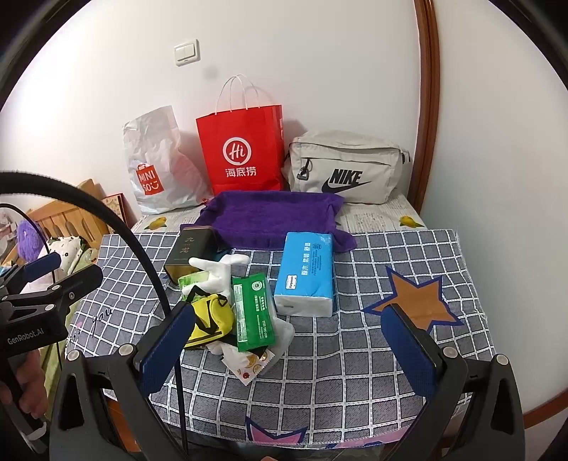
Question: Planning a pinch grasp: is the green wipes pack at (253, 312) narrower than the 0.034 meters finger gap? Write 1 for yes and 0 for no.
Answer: 0

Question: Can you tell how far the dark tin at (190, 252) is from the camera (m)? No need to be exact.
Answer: The depth of the dark tin at (190, 252) is 0.39 meters.

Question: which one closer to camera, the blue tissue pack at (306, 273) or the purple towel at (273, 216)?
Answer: When the blue tissue pack at (306, 273) and the purple towel at (273, 216) are compared by distance to the camera, the closer is the blue tissue pack.

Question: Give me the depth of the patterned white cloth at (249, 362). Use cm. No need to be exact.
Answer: The patterned white cloth at (249, 362) is at a depth of 26 centimeters.

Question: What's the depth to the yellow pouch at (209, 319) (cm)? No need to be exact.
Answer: The yellow pouch at (209, 319) has a depth from the camera of 30 centimeters.

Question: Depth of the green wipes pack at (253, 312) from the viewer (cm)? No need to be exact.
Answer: Measured from the camera, the green wipes pack at (253, 312) is 31 centimeters away.

